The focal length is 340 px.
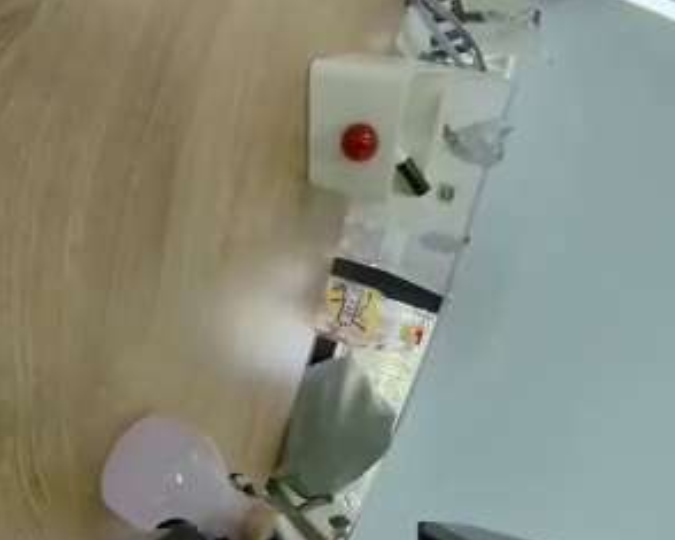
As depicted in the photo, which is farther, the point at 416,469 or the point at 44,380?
the point at 416,469

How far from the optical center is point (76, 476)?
0.136 meters

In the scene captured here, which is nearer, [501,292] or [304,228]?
[304,228]

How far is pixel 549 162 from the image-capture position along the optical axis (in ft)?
2.077

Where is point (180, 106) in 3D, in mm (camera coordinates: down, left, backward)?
(-86, 77, -166)

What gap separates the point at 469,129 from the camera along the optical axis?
49.4 cm

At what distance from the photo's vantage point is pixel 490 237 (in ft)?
2.132

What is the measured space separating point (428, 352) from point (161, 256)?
57.7 cm

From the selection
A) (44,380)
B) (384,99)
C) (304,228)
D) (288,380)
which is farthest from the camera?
(288,380)

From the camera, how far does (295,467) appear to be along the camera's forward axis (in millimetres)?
501

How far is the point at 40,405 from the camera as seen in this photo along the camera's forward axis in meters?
0.115

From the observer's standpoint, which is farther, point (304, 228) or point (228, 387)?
point (304, 228)

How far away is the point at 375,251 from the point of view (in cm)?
53.2

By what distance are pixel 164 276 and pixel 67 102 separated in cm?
10.3

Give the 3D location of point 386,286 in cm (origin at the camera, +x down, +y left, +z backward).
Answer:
(3.0, -9.6, -67.6)

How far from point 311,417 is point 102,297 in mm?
464

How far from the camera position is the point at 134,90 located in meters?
0.138

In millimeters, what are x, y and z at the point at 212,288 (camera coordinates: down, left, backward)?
(11, 87, -235)

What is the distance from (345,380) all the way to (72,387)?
0.549m

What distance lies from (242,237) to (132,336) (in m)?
0.113

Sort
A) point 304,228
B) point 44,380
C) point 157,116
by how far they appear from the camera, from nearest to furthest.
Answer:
1. point 44,380
2. point 157,116
3. point 304,228

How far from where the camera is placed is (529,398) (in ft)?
1.959

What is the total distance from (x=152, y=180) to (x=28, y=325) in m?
0.089
